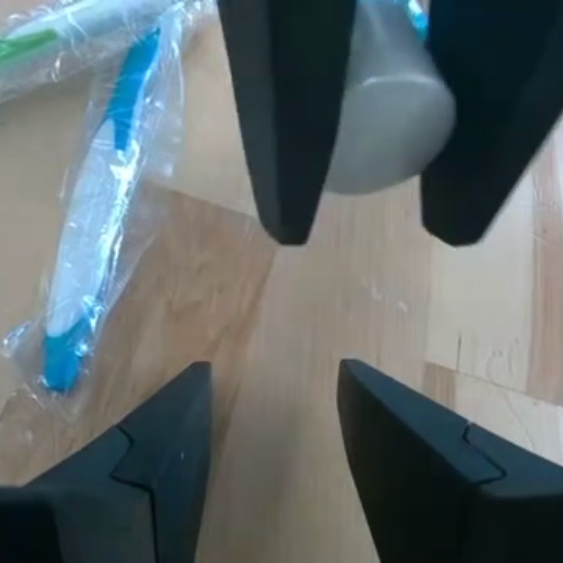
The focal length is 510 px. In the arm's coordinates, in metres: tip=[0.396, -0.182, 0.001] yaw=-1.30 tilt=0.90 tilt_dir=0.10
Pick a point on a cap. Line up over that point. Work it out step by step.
Cap: at (390, 108)
Where the gripper would land: (271, 387)
Error right in the picture ≈ -0.003 m
Error up in the picture ≈ 0.011 m
Picture right, in the arm's axes = (cos(yaw), sin(yaw)) = (cos(-1.30), sin(-1.30)) = (0.267, -0.964)
Picture up, in the arm's axes = (-sin(yaw), cos(yaw)) = (0.964, 0.267)
Move = error right × picture right + error up × picture up = -0.003 × (0.267, -0.964) + 0.011 × (0.964, 0.267) = (0.010, 0.006) m
Target = tip + move = (0.396, -0.182) + (0.010, 0.006) = (0.406, -0.176) m
Length of the move = √(0.010² + 0.006²) = 0.012 m
Lined up before moving (within 0.02 m)? 0.012 < 0.02, so yes
